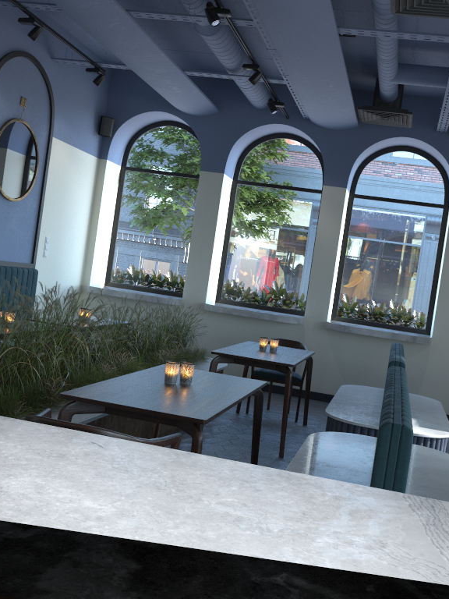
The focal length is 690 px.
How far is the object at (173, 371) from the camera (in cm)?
384.1
